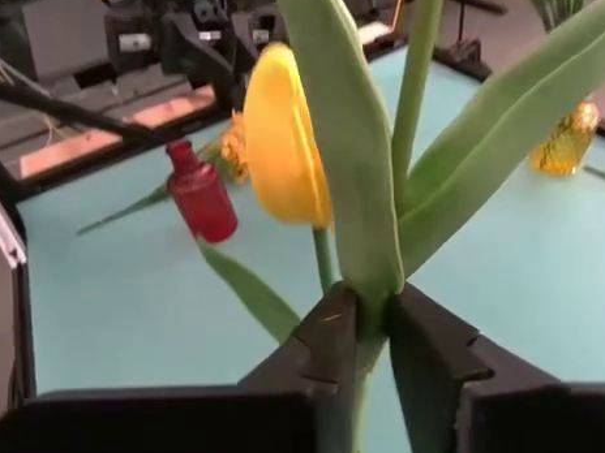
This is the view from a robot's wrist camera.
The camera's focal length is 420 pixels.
Input: Depth order question: does pixel x=443, y=73 come after pixel x=167, y=198 going away from the camera?
(1) No
(2) Yes
Output: 2
Input: I want to know how far pixel x=493, y=25 is from pixel x=496, y=109.
(1) 1824 mm
(2) 3418 mm
Output: 2
Input: Can you tell how far pixel x=402, y=339 is from the camera?
(1) 20 mm
(2) 10 mm
(3) 86 mm
(4) 42 mm
Output: 3
Input: Estimate how far from the lens pixel x=458, y=154 is.
(1) 71 mm
(2) 109 mm
Output: 2
Input: Can you tell how far pixel x=496, y=109 is from the camera?
(1) 259 mm
(2) 108 mm
(3) 167 mm
Output: 2
Input: What is the depth value of pixel x=488, y=344?
(1) 41 mm
(2) 69 mm
(3) 115 mm
(4) 193 mm
Output: 2
